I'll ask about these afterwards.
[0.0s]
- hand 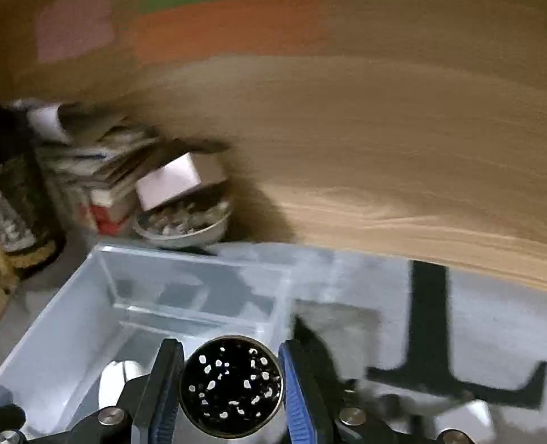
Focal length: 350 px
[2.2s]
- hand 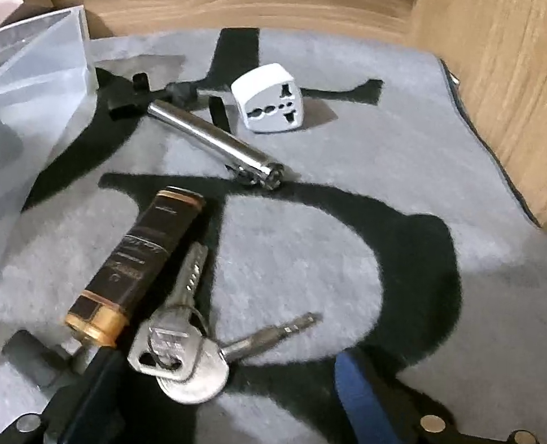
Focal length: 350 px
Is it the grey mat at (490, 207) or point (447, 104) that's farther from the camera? Point (447, 104)
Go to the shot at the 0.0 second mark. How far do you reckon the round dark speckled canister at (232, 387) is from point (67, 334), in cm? 18.4 cm
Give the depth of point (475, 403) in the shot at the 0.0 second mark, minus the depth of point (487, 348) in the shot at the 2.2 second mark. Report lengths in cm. 5.3 cm
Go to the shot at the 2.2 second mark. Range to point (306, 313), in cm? 12.9 cm
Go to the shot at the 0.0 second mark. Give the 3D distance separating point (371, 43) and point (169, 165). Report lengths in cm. 23.0 cm
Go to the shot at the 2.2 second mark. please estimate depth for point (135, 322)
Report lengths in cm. 12.0 cm
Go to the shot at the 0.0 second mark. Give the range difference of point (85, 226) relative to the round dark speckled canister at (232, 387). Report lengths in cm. 25.0 cm
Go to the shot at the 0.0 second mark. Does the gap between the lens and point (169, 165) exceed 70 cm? No
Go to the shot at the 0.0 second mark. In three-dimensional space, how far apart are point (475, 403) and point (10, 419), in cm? 28.8 cm
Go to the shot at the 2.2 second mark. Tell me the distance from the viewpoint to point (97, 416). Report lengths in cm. 7.5 cm
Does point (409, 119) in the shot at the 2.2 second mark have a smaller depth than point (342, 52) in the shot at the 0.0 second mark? Yes
